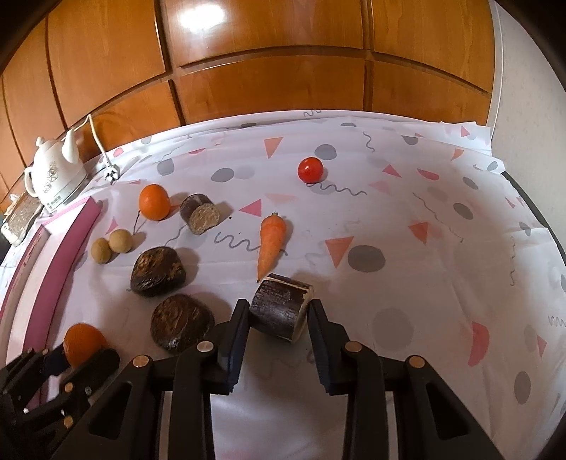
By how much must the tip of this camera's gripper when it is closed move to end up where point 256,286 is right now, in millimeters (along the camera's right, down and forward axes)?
(-17, -8, 27)

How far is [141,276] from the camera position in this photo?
139 mm

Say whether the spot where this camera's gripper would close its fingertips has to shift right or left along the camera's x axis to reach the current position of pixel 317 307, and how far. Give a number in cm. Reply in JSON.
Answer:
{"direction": "right", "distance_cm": 1.9}

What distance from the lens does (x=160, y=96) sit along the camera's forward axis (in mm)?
328

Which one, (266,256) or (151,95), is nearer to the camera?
(266,256)

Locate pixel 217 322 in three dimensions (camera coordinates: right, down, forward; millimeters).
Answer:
(-41, 51, 138)

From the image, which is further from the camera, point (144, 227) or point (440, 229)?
point (144, 227)

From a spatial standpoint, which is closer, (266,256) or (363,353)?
(363,353)

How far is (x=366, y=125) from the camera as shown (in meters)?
0.340

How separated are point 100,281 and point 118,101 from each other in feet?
1.446

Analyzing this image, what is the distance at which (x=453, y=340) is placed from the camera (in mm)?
106

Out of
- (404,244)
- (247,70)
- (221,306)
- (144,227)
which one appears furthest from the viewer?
(247,70)

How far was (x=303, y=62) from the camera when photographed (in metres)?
0.297

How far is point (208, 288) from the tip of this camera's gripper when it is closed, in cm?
6.1

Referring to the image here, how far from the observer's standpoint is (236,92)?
345 mm

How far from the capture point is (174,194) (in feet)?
0.828

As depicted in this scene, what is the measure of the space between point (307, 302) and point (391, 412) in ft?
0.295

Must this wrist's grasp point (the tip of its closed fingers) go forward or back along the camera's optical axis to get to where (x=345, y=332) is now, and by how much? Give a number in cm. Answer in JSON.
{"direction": "back", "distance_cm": 4.1}

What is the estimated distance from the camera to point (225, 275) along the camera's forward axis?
165 millimetres

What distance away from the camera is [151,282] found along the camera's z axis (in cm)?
13.9

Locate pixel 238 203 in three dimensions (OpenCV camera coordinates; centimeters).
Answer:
(-4.3, -4.7, 22.8)

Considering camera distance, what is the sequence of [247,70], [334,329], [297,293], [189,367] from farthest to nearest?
[247,70] → [297,293] → [334,329] → [189,367]

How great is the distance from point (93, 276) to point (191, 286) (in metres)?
0.129

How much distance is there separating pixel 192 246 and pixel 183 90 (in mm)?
367

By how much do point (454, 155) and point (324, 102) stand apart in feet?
0.875

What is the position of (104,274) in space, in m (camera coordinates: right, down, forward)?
(-0.178, 0.028, 0.169)

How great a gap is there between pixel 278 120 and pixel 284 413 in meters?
0.434
